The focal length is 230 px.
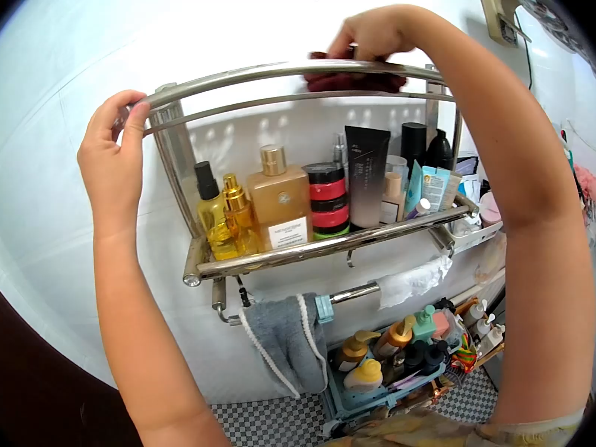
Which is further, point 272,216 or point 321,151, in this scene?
point 321,151

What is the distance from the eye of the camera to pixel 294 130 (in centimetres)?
33.8

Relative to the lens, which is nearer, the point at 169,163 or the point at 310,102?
the point at 169,163

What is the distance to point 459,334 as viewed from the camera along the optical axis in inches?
22.10

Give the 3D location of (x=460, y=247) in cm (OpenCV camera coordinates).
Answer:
(38.8, 5.3, 44.4)

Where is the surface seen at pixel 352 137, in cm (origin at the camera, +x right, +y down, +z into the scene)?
(6.8, -10.7, 26.6)

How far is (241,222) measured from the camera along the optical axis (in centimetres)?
27.9

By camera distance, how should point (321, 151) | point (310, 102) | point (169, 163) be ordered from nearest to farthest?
point (169, 163), point (310, 102), point (321, 151)

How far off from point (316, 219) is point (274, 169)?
0.092 m

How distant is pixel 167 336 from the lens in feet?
0.540

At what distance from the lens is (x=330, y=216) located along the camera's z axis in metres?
0.313

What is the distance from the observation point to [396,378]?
1.607 ft

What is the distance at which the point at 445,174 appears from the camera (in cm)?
29.5

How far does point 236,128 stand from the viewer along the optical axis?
31.6 centimetres

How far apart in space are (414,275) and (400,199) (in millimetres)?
163

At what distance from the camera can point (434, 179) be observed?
307mm

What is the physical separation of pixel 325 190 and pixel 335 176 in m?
0.024

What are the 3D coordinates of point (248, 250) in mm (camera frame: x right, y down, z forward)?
(-65, 36, 298)

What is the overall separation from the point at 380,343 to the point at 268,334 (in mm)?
392

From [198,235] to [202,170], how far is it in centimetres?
10.8

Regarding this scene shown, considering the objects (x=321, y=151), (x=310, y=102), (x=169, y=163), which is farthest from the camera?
(x=321, y=151)

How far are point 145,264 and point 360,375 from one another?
0.586 m

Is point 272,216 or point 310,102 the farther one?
point 310,102
